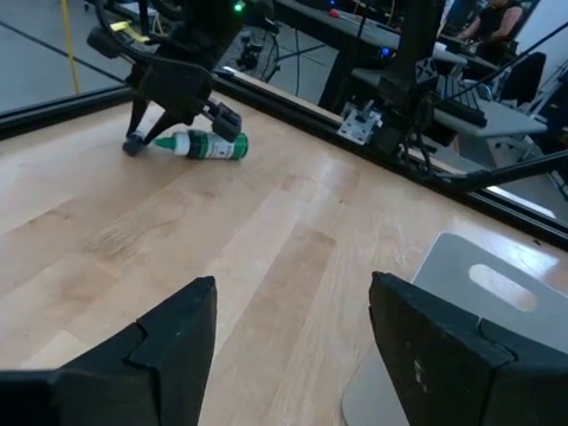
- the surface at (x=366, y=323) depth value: 0.34 m
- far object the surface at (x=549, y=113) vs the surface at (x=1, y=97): the surface at (x=549, y=113)
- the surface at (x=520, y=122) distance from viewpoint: 1.14 m
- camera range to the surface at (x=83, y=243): 0.30 m
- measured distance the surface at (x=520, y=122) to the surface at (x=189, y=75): 1.09 m
